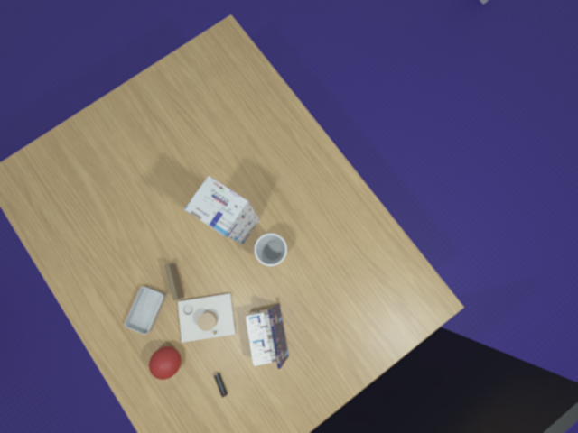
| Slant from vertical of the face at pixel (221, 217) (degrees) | 90° |
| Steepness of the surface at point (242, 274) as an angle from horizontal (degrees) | 0° |
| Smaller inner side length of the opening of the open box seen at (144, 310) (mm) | 55 mm |
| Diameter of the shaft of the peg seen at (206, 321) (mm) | 40 mm |
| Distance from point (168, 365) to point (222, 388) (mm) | 132 mm |
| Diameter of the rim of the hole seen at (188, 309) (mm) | 24 mm |
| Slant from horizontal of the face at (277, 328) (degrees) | 75° |
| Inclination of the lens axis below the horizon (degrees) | 81° |
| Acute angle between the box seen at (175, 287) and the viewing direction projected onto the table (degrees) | 18° |
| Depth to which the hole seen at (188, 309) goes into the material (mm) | 9 mm |
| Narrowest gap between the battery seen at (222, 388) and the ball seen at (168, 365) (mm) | 77 mm |
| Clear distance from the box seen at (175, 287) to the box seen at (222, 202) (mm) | 129 mm |
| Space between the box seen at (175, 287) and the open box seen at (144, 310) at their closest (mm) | 29 mm |
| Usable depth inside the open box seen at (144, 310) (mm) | 20 mm |
